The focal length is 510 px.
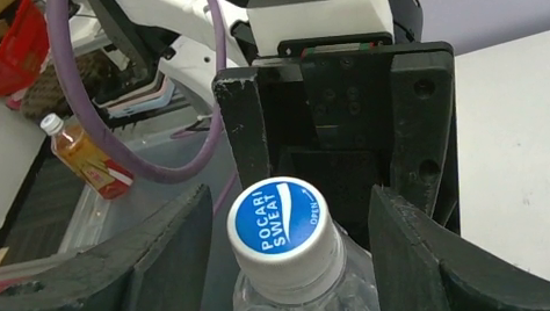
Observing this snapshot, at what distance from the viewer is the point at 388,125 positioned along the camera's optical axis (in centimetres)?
21.4

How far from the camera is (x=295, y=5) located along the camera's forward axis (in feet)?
0.67

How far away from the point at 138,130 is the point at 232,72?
0.88 meters

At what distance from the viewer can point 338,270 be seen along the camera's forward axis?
0.504 feet

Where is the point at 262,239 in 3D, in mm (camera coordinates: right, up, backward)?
(-3, -23, -139)

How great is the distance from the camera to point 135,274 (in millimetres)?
84

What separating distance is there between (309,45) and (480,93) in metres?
0.57

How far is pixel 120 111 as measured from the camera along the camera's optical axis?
110.7cm

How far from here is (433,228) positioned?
0.354ft

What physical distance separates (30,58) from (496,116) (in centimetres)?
244.2

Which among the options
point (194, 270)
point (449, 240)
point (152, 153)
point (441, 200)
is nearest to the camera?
point (449, 240)

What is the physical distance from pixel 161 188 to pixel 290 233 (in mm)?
787

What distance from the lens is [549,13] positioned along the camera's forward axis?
2.368 ft

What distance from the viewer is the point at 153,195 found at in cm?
89.7

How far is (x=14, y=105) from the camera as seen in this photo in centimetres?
265.2

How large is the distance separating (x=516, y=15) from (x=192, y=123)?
59.9cm

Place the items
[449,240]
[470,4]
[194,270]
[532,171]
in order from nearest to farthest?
[449,240] → [194,270] → [532,171] → [470,4]

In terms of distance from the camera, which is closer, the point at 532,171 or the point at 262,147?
the point at 262,147

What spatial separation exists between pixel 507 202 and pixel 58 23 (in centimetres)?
55.4

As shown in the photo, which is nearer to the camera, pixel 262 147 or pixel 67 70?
pixel 67 70

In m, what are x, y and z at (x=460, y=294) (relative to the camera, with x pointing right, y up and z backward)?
(0.027, -0.020, -0.071)

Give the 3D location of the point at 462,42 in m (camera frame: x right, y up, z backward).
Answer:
(0.297, 0.179, -0.776)
